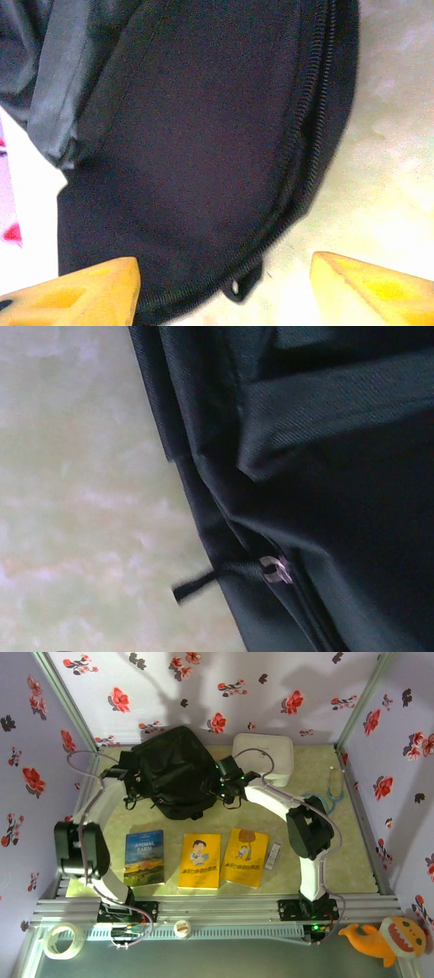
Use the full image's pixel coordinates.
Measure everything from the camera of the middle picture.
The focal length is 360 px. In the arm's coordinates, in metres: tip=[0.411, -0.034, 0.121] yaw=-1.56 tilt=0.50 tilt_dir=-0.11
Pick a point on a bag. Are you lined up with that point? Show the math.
Bag: at (330, 481)
Spot straight below the gripper: (158, 584)
Error right in the picture ≈ 0.091 m
Error up in the picture ≈ 0.058 m
Picture right, in the arm's axes = (cos(yaw), sin(yaw)) = (cos(-1.56), sin(-1.56)) = (0.011, -1.000)
Picture up, in the arm's axes = (-sin(yaw), cos(yaw)) = (1.000, 0.011)
Move = error right · picture right + error up · picture up = 0.091 · (0.011, -1.000) + 0.058 · (1.000, 0.011) = (0.059, -0.090) m
Goal = tip + move = (0.411, -0.034) + (0.059, -0.090) = (0.470, -0.124) m
Length of the move = √(0.059² + (-0.090)²) = 0.108 m
Lined up (within 0.02 m)? 0.108 ≥ 0.02, so no
